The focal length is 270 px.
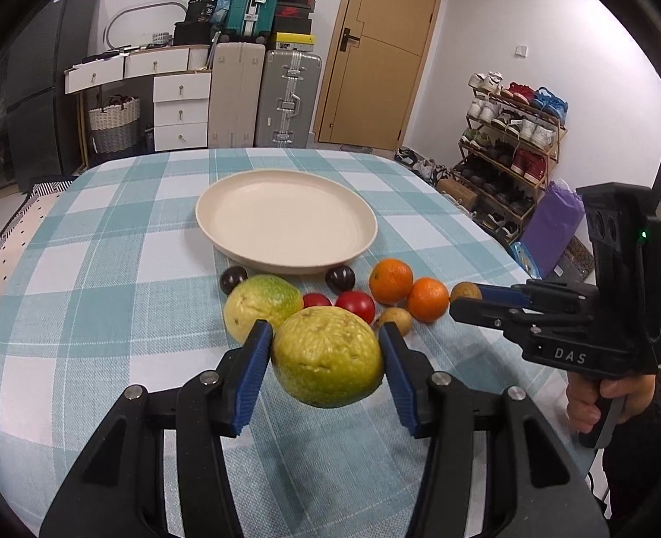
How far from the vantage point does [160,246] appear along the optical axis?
0.239 meters

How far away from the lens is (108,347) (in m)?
0.145

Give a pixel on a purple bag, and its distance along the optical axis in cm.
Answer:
(548, 228), 115.8 cm

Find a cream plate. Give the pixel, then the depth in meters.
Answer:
(285, 220), 0.317 meters

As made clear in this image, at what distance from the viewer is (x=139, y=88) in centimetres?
109.1

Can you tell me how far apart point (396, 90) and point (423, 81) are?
0.358 m

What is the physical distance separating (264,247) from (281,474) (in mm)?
213

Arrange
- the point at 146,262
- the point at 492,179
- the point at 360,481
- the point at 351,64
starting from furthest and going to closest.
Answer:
the point at 351,64
the point at 492,179
the point at 146,262
the point at 360,481

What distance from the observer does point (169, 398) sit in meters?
0.066

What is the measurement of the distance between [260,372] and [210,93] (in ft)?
5.562

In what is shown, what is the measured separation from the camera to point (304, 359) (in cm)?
9.4

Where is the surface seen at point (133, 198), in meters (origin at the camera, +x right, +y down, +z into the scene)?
(-0.277, -0.096, 0.287)

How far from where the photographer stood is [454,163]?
205.0cm

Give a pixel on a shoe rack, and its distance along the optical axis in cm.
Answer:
(506,136), 137.8 cm

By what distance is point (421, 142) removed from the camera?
2383mm

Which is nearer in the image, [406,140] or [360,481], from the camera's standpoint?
[360,481]

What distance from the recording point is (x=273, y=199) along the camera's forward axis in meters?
0.346

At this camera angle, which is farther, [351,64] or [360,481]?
[351,64]

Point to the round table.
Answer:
(95, 289)

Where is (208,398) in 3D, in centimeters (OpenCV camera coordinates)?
(-3.6, 3.9, 6.6)

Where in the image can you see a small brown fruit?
(395, 319)

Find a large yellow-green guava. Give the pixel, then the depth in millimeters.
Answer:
[327,356], 94 millimeters

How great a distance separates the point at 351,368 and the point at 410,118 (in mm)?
2928
